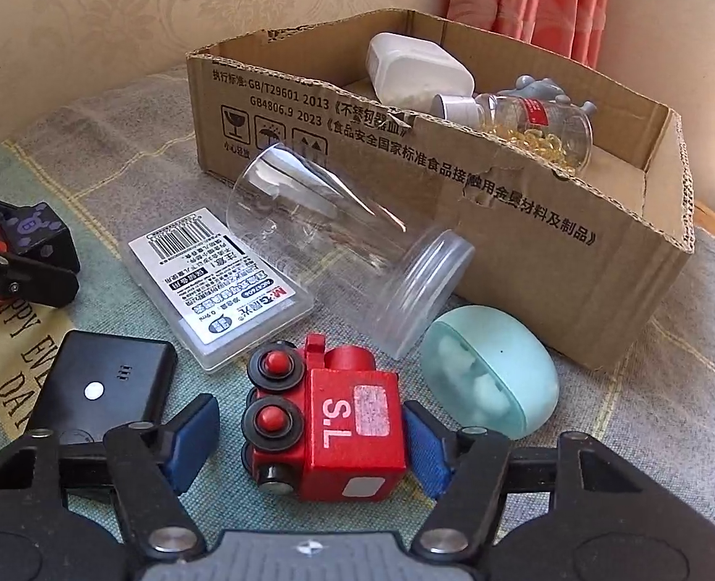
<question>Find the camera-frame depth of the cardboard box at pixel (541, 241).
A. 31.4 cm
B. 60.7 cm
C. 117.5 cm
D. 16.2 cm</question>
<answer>D. 16.2 cm</answer>
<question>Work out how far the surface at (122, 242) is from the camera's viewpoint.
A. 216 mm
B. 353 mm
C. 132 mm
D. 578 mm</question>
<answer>A. 216 mm</answer>
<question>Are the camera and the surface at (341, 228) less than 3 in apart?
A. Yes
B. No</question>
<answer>B. No</answer>
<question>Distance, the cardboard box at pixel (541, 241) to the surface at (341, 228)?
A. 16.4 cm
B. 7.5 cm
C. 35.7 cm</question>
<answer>B. 7.5 cm</answer>
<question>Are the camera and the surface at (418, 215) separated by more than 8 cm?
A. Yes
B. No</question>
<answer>A. Yes</answer>
